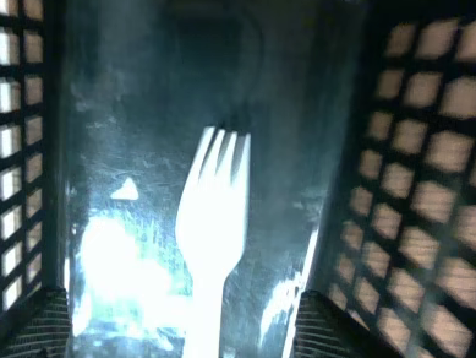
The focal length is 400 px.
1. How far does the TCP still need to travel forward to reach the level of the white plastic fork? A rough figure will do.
I'd say 6cm.
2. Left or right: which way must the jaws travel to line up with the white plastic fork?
Hmm, right.
